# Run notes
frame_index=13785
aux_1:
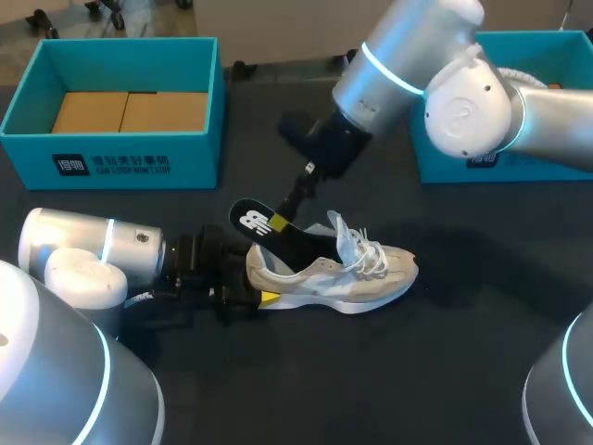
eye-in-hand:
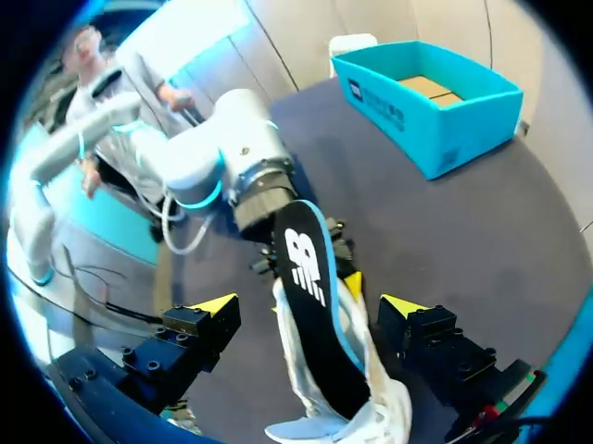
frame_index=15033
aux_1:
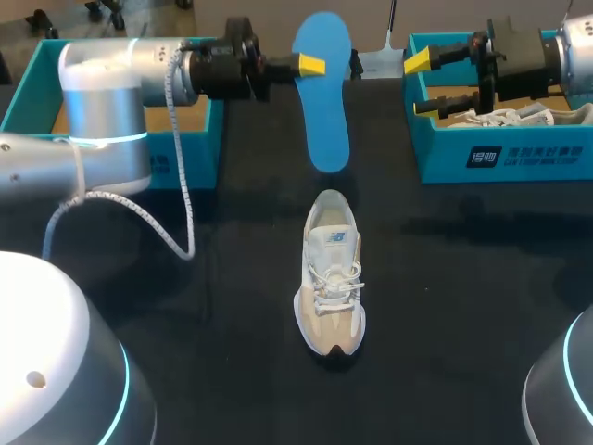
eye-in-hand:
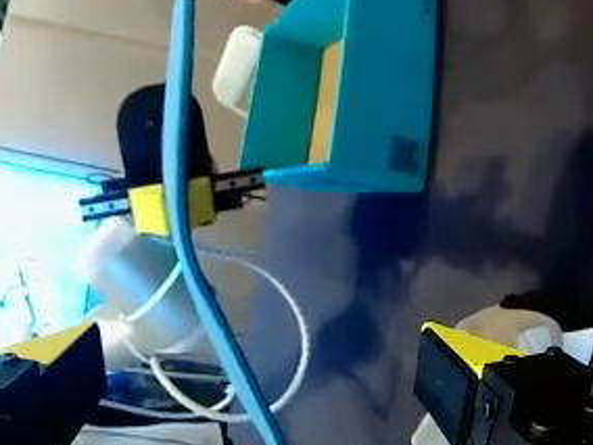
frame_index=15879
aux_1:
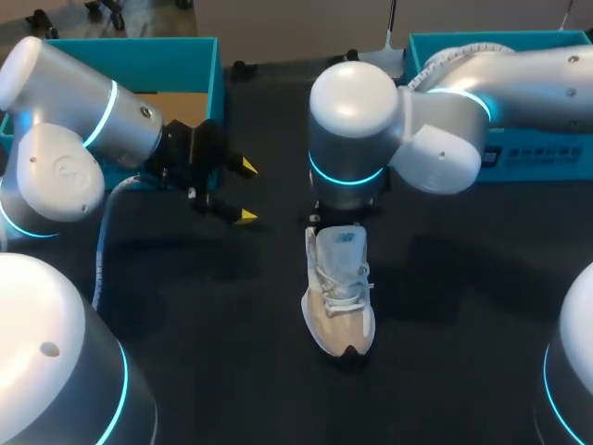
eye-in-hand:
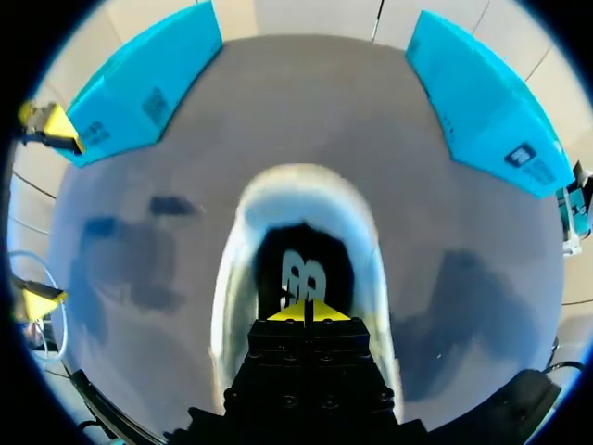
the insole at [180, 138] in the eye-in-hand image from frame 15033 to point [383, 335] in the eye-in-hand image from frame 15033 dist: 18 in
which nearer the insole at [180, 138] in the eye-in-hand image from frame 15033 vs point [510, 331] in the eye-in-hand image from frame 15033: the insole at [180, 138] in the eye-in-hand image from frame 15033
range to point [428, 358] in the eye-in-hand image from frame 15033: 4 in
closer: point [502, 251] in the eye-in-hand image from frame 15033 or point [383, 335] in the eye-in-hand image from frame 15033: point [502, 251] in the eye-in-hand image from frame 15033
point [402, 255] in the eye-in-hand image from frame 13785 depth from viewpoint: 10 in
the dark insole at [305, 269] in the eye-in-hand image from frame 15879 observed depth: 5 in
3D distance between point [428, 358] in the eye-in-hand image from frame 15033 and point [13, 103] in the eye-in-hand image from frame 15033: 87 in
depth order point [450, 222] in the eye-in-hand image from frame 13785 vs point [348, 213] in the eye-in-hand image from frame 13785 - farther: point [348, 213] in the eye-in-hand image from frame 13785
